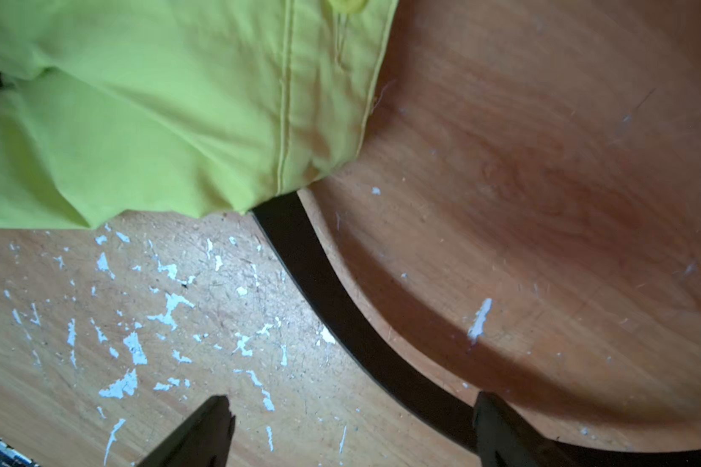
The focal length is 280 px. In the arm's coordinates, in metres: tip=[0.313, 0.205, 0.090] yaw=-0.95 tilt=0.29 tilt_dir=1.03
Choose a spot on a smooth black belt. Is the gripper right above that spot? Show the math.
Smooth black belt: pixel (337, 308)
Spot straight below the gripper: (370, 314)
Offset right in the picture ≈ -0.018 m
Offset up in the picture ≈ 0.006 m
Picture right, in the arm's axes = (cos(yaw), sin(yaw)) = (cos(-0.95), sin(-0.95)) = (0.582, -0.813)
Picture up, in the arm's axes = (-sin(yaw), cos(yaw)) = (0.813, 0.582)
Move = offset right × picture right + offset up × picture up = -0.018 × (0.582, -0.813) + 0.006 × (0.813, 0.582) = (-0.006, 0.018) m
Target = tip + move = (0.313, 0.205) + (-0.006, 0.018) = (0.307, 0.223) m
Distance to move = √((-0.006)² + 0.018²) = 0.019 m
Lined up (within 0.02 m)? 0.019 < 0.02, so yes
